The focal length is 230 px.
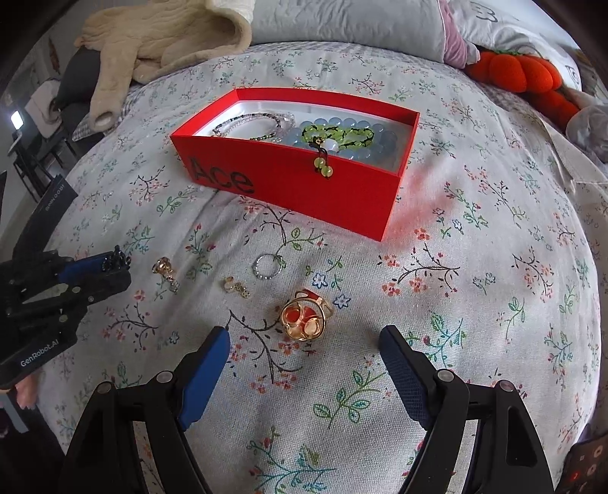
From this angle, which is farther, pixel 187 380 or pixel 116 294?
pixel 116 294

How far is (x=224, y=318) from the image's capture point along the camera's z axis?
12.8 centimetres

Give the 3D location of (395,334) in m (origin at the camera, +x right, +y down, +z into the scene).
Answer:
(0.041, 0.031, 0.099)

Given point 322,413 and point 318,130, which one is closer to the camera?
point 322,413

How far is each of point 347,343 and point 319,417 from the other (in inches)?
1.66

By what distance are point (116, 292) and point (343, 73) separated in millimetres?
427

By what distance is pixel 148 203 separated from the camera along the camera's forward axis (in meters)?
0.19

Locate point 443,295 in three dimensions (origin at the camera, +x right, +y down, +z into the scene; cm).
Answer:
(8.5, 1.7, 12.6)

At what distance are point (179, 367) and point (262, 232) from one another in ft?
0.33

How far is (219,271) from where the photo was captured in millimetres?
143

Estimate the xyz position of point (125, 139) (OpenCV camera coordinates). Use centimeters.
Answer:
(-31.3, -22.4, 27.3)

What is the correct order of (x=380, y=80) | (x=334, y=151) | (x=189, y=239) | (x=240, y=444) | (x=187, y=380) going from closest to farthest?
(x=187, y=380) → (x=240, y=444) → (x=334, y=151) → (x=189, y=239) → (x=380, y=80)

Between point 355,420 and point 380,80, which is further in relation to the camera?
point 380,80

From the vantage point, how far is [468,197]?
159 mm

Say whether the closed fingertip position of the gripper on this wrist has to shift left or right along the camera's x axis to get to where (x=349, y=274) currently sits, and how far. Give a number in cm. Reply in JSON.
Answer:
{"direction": "right", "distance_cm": 2.5}

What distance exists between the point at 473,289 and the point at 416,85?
0.34m

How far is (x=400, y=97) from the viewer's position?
27.0cm

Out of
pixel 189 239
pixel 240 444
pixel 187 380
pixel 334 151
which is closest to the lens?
pixel 187 380

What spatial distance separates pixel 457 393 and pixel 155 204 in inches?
10.06

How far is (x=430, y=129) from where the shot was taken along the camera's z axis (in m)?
0.21

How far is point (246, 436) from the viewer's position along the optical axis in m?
0.09

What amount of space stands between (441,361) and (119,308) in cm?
22.7

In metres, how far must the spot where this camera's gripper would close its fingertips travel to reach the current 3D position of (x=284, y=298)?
0.02

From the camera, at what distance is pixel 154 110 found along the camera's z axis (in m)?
0.36

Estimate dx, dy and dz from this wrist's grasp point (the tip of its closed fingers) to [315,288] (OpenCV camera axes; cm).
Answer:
(0.5, -2.4, 0.8)

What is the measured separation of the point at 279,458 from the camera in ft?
0.28

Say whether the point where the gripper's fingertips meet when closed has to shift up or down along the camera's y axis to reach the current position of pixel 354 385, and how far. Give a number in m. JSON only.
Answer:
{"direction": "down", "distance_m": 0.023}
